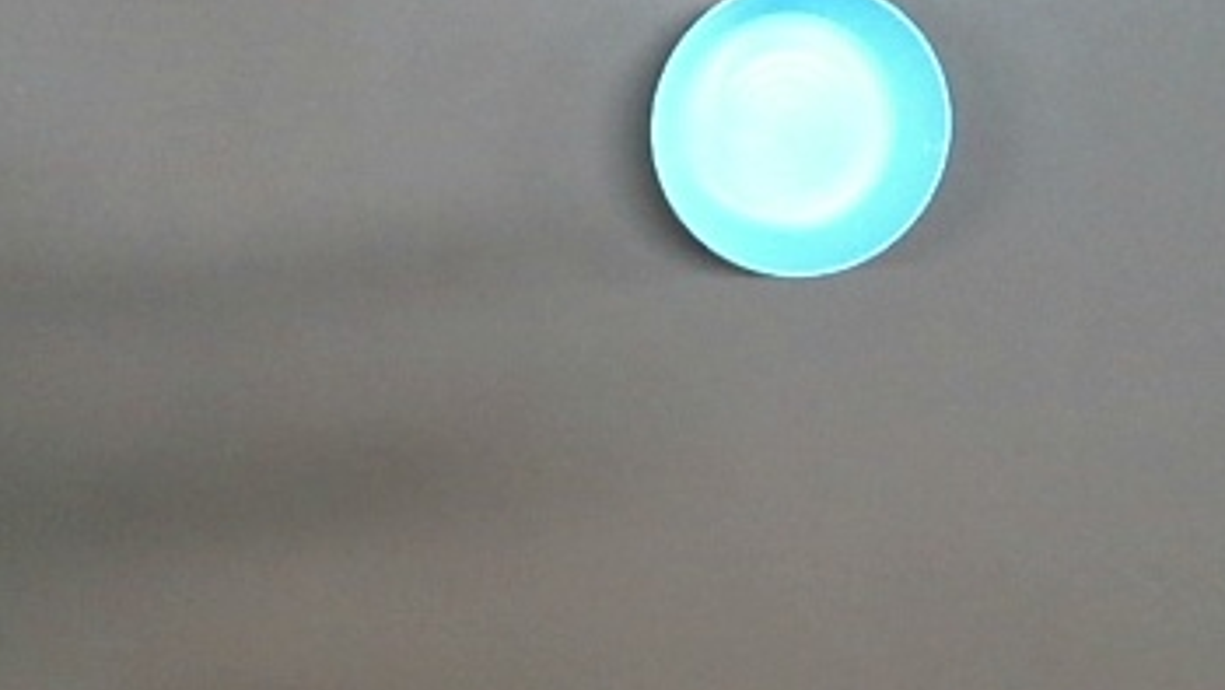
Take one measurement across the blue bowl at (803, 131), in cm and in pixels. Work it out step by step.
True span ≈ 12.5 cm
Edge pixels: (649, 127), (953, 127)
Span in pixels = 953 - 649 = 304 px
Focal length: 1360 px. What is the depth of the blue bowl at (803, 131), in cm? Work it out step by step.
Depth = focal length × true span / span in pixels = 1360 × 12.5 / 304 = 55.9 cm
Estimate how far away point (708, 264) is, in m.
0.592
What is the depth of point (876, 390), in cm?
60.0
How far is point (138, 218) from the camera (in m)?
0.595
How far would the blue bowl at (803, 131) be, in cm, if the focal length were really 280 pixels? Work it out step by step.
Depth = focal length × true span / span in pixels = 280 × 12.5 / 304 = 11.5 cm
